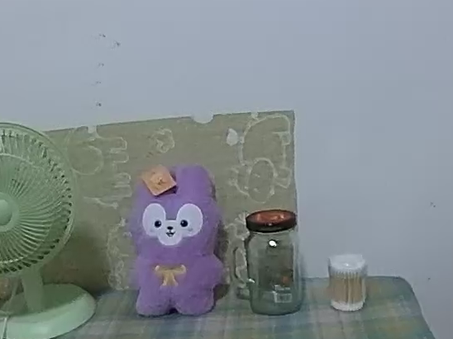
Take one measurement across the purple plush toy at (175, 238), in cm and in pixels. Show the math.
Physical span ≈ 22.1 cm
Edge pixels: (172, 167), (179, 311)
Span in the image = sqrt((179 - 172)^2 + (311 - 167)^2) = 144 px
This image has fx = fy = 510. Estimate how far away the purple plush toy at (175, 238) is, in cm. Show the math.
Distance = focal length * physical span / span in the image = 510 * 22.1 / 144 = 78.3 cm
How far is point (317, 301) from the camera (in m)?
0.782
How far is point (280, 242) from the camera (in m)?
0.720
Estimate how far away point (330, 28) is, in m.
0.725
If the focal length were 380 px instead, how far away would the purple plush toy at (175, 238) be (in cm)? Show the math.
Distance = focal length * physical span / span in the image = 380 * 22.1 / 144 = 58.3 cm
